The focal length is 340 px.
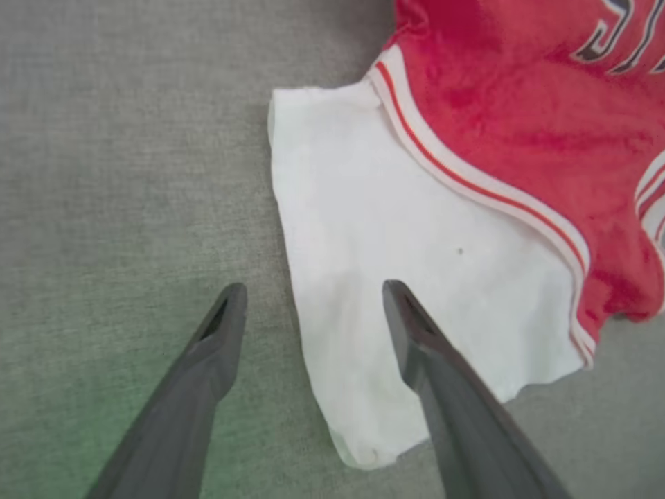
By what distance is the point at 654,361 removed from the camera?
7.17 inches

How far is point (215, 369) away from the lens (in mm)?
75

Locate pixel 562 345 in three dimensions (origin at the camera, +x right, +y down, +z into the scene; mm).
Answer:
(101, 42, 153)

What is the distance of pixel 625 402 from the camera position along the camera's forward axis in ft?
0.558

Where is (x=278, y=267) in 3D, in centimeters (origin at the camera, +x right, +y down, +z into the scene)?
(-1.9, 0.6, 11.9)

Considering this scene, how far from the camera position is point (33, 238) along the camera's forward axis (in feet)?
0.319

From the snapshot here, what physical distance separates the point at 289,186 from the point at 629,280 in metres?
0.165

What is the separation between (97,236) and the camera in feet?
0.338

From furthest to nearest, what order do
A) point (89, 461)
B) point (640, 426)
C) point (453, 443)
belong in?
point (640, 426)
point (89, 461)
point (453, 443)

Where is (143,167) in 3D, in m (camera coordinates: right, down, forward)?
(-0.065, -0.028, 0.113)

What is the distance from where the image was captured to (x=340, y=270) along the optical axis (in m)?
0.124

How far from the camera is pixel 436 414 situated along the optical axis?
0.070m

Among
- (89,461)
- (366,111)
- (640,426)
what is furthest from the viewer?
(640,426)

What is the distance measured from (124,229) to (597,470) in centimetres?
22.5

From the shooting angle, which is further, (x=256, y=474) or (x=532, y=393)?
(x=532, y=393)

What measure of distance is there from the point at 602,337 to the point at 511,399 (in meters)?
0.066

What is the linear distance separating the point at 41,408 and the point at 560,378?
0.197m

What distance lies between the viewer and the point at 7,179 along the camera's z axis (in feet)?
0.323

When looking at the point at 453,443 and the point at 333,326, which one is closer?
the point at 453,443

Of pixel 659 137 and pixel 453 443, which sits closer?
pixel 453 443

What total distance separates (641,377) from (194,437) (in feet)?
0.720

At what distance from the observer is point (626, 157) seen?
0.177 m

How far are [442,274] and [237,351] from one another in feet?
0.294
